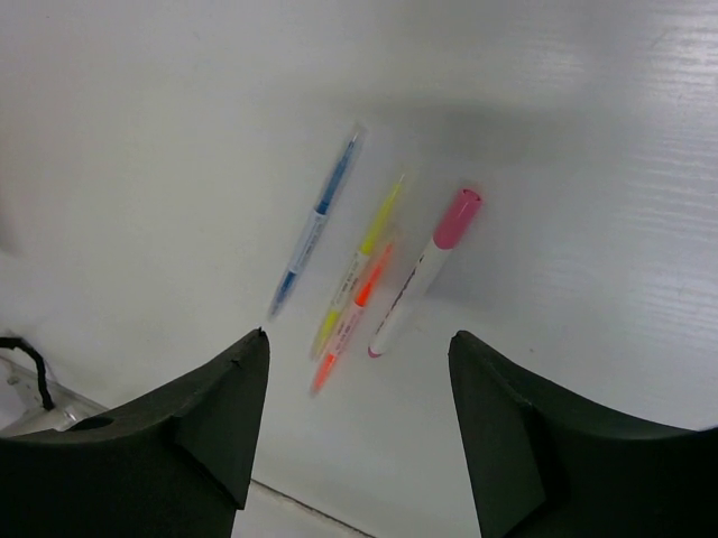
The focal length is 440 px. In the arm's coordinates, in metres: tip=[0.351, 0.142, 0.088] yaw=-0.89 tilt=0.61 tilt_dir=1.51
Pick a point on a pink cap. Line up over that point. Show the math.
Pink cap: at (454, 223)
Where the gripper would land: (444, 243)
Offset right in the image ≈ 0.004 m
Offset up in the image ≈ 0.011 m
Image right, in the arm's axes = (cos(yaw), sin(yaw)) = (cos(-0.89), sin(-0.89)) = (0.629, -0.777)
Image up, in the arm's axes = (-sin(yaw), cos(yaw)) = (0.777, 0.629)
Move = offset right × image right + offset up × image up = 0.004 × (0.629, -0.777) + 0.011 × (0.777, 0.629) = (0.011, 0.004) m
Target = tip + move = (0.351, 0.142) + (0.011, 0.004) = (0.362, 0.146) m
Distance to move = √(0.011² + 0.004²) = 0.012 m
Already lined up (within 0.02 m)? 0.012 < 0.02, so yes
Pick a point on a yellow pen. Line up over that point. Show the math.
Yellow pen: at (360, 258)
Where the gripper would land: (444, 243)
Offset right in the image ≈ -0.050 m
Offset up in the image ≈ -0.020 m
Image right, in the arm's axes = (cos(yaw), sin(yaw)) = (cos(-0.89), sin(-0.89)) = (0.629, -0.777)
Image up, in the arm's axes = (-sin(yaw), cos(yaw)) = (0.777, 0.629)
Move = offset right × image right + offset up × image up = -0.050 × (0.629, -0.777) + (-0.020) × (0.777, 0.629) = (-0.047, 0.026) m
Target = tip + move = (0.351, 0.142) + (-0.047, 0.026) = (0.304, 0.168) m
Distance to move = √((-0.047)² + 0.026²) = 0.054 m
Already lined up (within 0.02 m)? 0.054 ≥ 0.02, so no
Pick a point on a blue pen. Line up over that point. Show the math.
Blue pen: at (315, 224)
Where the gripper would land: (444, 243)
Offset right in the image ≈ -0.079 m
Offset up in the image ≈ -0.003 m
Image right, in the arm's axes = (cos(yaw), sin(yaw)) = (cos(-0.89), sin(-0.89)) = (0.629, -0.777)
Image up, in the arm's axes = (-sin(yaw), cos(yaw)) = (0.777, 0.629)
Move = offset right × image right + offset up × image up = -0.079 × (0.629, -0.777) + (-0.003) × (0.777, 0.629) = (-0.052, 0.059) m
Target = tip + move = (0.351, 0.142) + (-0.052, 0.059) = (0.299, 0.201) m
Distance to move = √((-0.052)² + 0.059²) = 0.079 m
Already lined up (within 0.02 m)? 0.079 ≥ 0.02, so no
